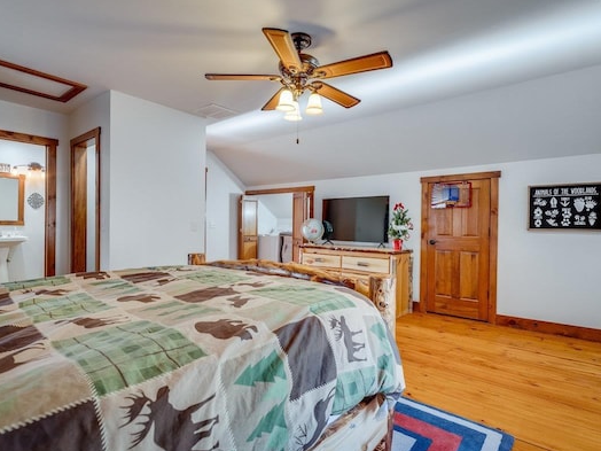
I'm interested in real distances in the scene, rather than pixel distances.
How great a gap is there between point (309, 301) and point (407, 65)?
2373 mm

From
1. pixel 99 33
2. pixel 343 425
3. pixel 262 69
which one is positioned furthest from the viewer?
pixel 262 69

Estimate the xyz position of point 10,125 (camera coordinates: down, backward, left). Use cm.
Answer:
(-112, -362, 324)

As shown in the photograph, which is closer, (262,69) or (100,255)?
(262,69)

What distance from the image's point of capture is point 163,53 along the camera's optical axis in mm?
2537

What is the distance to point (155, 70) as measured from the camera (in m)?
2.83

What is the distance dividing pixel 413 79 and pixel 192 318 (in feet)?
9.70

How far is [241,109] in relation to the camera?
12.5 feet

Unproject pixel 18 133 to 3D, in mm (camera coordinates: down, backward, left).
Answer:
(-1038, -3670, 3190)

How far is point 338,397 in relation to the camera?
113cm

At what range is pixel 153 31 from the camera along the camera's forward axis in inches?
88.0

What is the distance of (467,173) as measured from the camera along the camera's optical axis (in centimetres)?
436

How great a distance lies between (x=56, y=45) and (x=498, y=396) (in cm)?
408

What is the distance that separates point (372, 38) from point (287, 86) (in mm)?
667

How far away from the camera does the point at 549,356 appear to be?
319cm

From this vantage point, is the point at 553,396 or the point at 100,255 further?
the point at 100,255

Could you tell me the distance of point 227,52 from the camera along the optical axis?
98.3 inches

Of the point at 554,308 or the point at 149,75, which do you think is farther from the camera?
the point at 554,308

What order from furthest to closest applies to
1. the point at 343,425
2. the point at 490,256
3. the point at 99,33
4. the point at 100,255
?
1. the point at 490,256
2. the point at 100,255
3. the point at 99,33
4. the point at 343,425

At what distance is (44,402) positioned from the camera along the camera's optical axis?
23.6 inches

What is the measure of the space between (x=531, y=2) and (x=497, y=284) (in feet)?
10.3

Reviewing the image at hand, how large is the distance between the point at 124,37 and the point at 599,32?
3261 millimetres

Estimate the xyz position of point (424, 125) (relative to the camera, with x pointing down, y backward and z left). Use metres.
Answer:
(-1.18, -4.01, -1.46)
